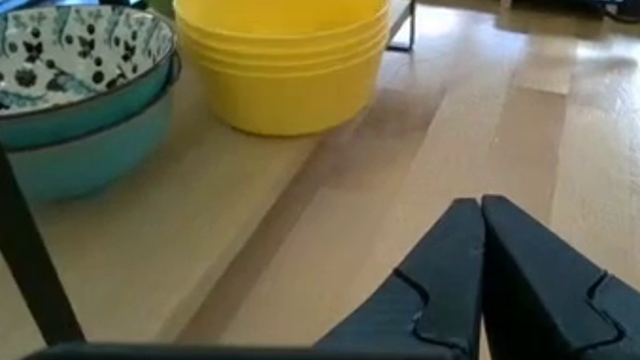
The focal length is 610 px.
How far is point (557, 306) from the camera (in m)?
0.066
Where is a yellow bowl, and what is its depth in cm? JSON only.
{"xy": [263, 6], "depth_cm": 37.8}
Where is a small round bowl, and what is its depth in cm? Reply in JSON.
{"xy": [67, 61], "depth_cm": 31.5}
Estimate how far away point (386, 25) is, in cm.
33.8
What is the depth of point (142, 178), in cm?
30.3
